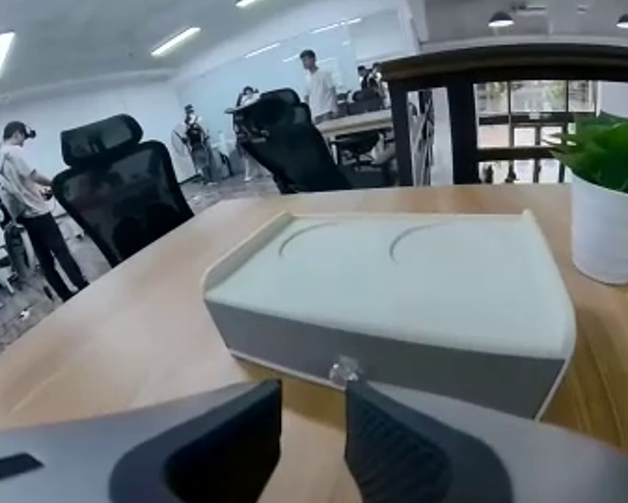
> Report the depth value at point (524,390). [metres]
0.12 m
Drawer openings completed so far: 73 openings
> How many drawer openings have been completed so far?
73 openings
> Identify the one closer to the camera: point (189,36) or the small drawer knob at pixel (345,367).
the small drawer knob at pixel (345,367)
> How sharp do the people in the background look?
They look rather soft and lacking in fine detail.
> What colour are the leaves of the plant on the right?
Green
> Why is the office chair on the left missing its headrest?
It isn't missing; the chair has a headrest.
